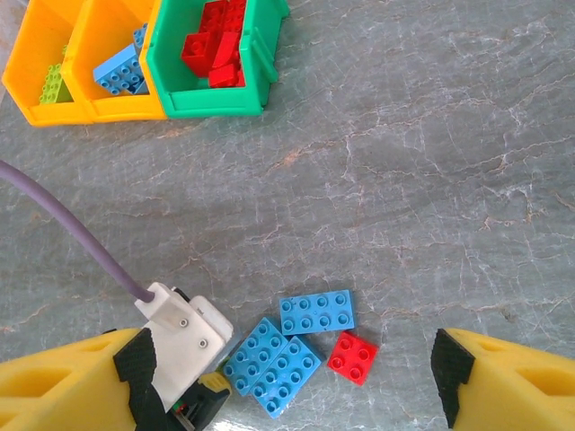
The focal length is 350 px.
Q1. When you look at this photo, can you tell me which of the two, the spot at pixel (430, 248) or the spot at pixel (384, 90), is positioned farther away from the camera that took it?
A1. the spot at pixel (384, 90)

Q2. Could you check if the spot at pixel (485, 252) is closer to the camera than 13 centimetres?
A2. no

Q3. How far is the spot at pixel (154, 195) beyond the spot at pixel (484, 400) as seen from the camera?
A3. 35.0 centimetres

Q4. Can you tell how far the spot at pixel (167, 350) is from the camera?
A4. 22.6 centimetres

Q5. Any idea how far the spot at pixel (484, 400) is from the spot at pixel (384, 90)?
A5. 33.0 centimetres

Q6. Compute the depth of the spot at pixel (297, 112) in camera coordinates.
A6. 38.0 centimetres

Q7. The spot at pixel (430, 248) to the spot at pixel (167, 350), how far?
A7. 22.1 centimetres

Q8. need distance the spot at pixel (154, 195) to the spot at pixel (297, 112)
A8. 19.6 centimetres

